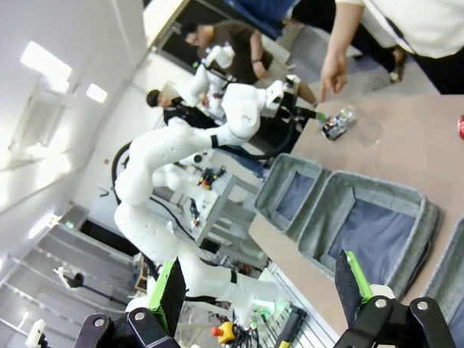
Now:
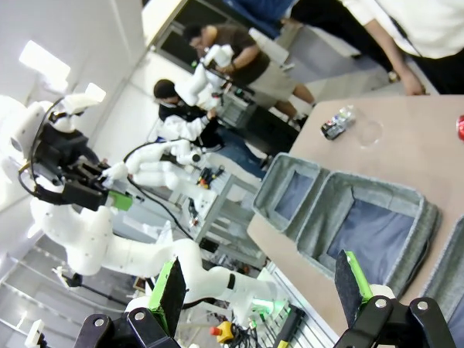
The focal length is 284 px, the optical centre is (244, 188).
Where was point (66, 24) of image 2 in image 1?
[68, 25]
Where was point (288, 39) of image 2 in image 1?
[290, 40]
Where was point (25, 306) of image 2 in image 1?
[26, 307]
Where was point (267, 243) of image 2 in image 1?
[268, 243]
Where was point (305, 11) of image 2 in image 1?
[306, 12]
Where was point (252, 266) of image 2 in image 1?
[253, 266]
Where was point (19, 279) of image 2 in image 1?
[21, 280]
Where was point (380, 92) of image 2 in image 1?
[382, 92]
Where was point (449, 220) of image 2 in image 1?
[451, 220]
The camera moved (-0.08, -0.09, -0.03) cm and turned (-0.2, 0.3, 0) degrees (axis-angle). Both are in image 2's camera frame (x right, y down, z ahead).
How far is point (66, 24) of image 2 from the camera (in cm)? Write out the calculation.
In image 1: (68, 25)
Lens distortion: too large to triangulate
Estimated depth ≈ 205.4 cm
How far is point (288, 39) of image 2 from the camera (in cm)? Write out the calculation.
In image 1: (290, 40)
Lens distortion: too large to triangulate
Estimated depth ≈ 500.5 cm
